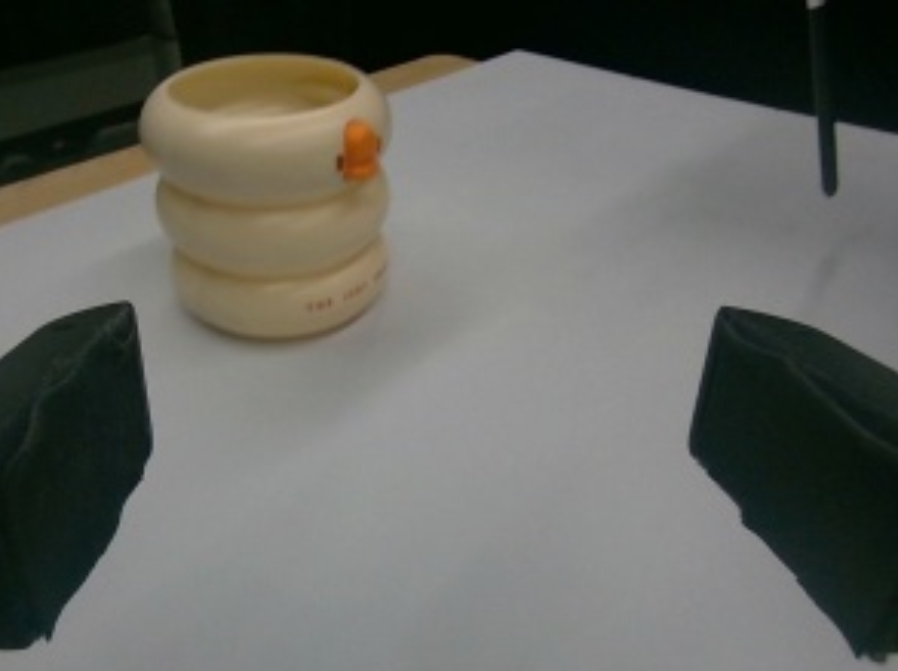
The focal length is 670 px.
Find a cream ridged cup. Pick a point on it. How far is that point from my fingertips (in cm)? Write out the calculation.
Where the fingertips would meet: pixel (433, 379), depth: about 11.2 cm
Cream ridged cup: pixel (268, 124), depth: about 24.3 cm
Ahead = object depth - fingertip depth = 24.3 - 11.2 = 13.1 cm
Right of the fingertips: about -4.8 cm
Down from the fingertips: about -9.1 cm
Distance = sqrt(ahead^2 + right^2 + down^2) = sqrt(13.1^2 + (-4.8)^2 + (-9.1)^2) = 16.7 cm
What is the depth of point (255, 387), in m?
0.28
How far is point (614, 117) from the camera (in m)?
0.53
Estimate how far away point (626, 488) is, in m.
0.24
